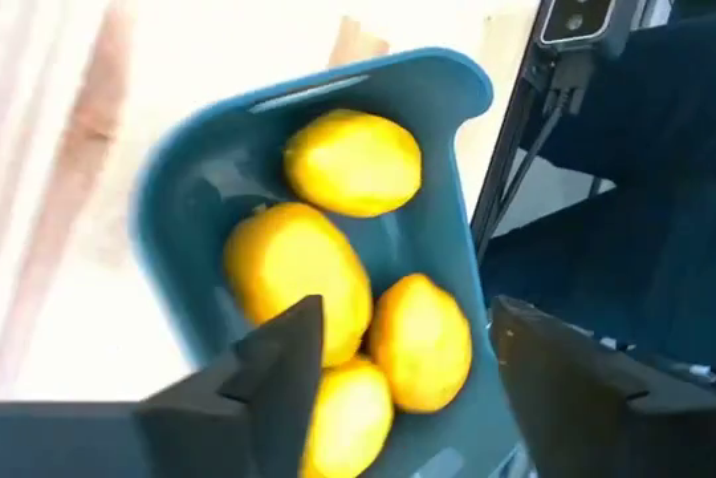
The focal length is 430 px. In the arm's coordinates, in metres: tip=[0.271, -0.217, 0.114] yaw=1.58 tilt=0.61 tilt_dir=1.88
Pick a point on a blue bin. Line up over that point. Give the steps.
Blue bin: pixel (174, 239)
Spot straight below the gripper: (292, 262)
Error right in the image: about -0.037 m
Error up in the image: about 0.006 m
Image right, in the arm's axes = (cos(yaw), sin(yaw)) = (cos(1.58), sin(1.58)) = (-0.009, 1.000)
Image up, in the arm's axes = (-sin(yaw), cos(yaw)) = (-1.000, -0.009)
Move = error right * image right + error up * image up = -0.037 * (-0.009, 1.000) + 0.006 * (-1.000, -0.009) = (-0.006, -0.037) m
Goal = tip + move = (0.271, -0.217) + (-0.006, -0.037) = (0.265, -0.254) m
Distance to move = sqrt((-0.006)^2 + (-0.037)^2) = 0.037 m
Lined up already (within 0.02 m)? 0.037 >= 0.02, so no
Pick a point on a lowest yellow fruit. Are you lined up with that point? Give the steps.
Lowest yellow fruit: pixel (352, 424)
Spot straight below the gripper: (292, 262)
Error right in the image: about 0.026 m
Error up in the image: about -0.081 m
Image right, in the arm's axes = (cos(yaw), sin(yaw)) = (cos(1.58), sin(1.58)) = (-0.009, 1.000)
Image up, in the arm's axes = (-sin(yaw), cos(yaw)) = (-1.000, -0.009)
Move = error right * image right + error up * image up = 0.026 * (-0.009, 1.000) + (-0.081) * (-1.000, -0.009) = (0.081, 0.027) m
Goal = tip + move = (0.271, -0.217) + (0.081, 0.027) = (0.352, -0.190) m
Distance to move = sqrt(0.081^2 + 0.027^2) = 0.085 m
Lined up (within 0.02 m)? 0.085 >= 0.02, so no
